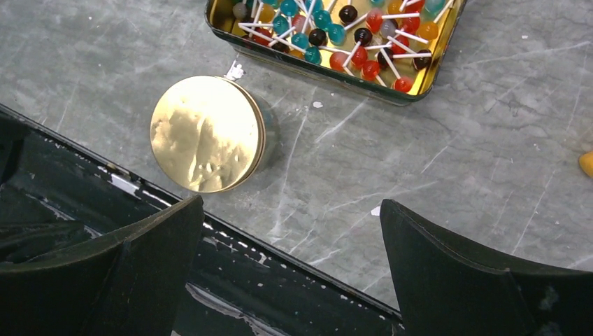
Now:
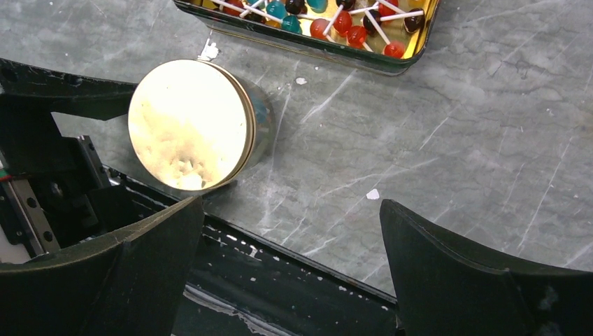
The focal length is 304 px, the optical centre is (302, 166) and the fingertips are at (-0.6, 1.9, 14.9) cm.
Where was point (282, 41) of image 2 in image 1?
[303, 69]
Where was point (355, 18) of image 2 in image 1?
[370, 53]
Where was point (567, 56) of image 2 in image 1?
[552, 99]
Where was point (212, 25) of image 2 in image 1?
[239, 49]
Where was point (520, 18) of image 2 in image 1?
[513, 64]
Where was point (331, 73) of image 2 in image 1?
[345, 100]
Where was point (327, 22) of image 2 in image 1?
[346, 55]
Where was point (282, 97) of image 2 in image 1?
[299, 118]
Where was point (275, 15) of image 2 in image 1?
[298, 46]
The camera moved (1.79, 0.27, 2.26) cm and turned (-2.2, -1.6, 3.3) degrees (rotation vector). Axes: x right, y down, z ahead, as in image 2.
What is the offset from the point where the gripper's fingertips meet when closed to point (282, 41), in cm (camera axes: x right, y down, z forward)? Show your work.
In image 1: (303, 69)
Lens distortion: small
With the camera's turn undone = (303, 69) rotated by (2.2, 1.6, -3.3) degrees = (306, 56)
Parallax in x = 306 - 282 = 24 px
Pixels from centre = 306 - 302 = 4 px
Depth = (focal length * move right - pixels from centre * move ahead) / parallax = (304 * 1.79 - 4 * 2.26) / 24 = (544.16 - 9.04) / 24 = 535.12 / 24 = 22.3 cm
Right of the camera = (x - centre x) * depth / focal length = (282 - 302) * 22.3 / 304 = -1.5 cm
Down from the camera = (y - centre y) * depth / focal length = (41 - 166) * 22.3 / 304 = -9.2 cm
Offset = (right, down, depth) - fingertips = (-1.5, -9.2, 22.3) - (-0.6, 1.9, 14.9) = (-0.9, -11.1, 7.4) cm
Is that point where the fingertips would close? no
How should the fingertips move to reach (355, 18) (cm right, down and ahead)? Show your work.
In image 1: (370, 53)
Lens distortion: small
With the camera's turn undone = (370, 53) rotated by (2.2, 1.6, -3.3) degrees = (373, 35)
Parallax in x = 373 - 355 = 18 px
Pixels from centre = 373 - 302 = 71 px
Depth = (focal length * move right - pixels from centre * move ahead) / parallax = (304 * 1.79 - 71 * 2.26) / 18 = (544.16 - 160.46) / 18 = 383.7 / 18 = 21.3 cm
Right of the camera = (x - centre x) * depth / focal length = (355 - 302) * 21.3 / 304 = 3.7 cm
Down from the camera = (y - centre y) * depth / focal length = (18 - 166) * 21.3 / 304 = -10.4 cm
Offset = (right, down, depth) - fingertips = (3.7, -10.4, 21.3) - (-0.6, 1.9, 14.9) = (4.3, -12.3, 6.4) cm
Is that point where the fingertips would close? no
